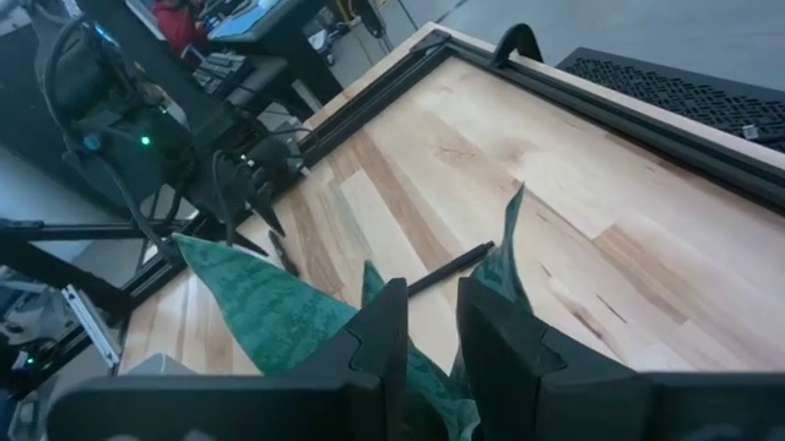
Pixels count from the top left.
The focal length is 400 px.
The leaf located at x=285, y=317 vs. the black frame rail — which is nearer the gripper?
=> Closest is the leaf.
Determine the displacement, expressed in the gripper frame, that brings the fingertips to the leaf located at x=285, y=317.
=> It's 57 mm left, 41 mm down and 47 mm forward.
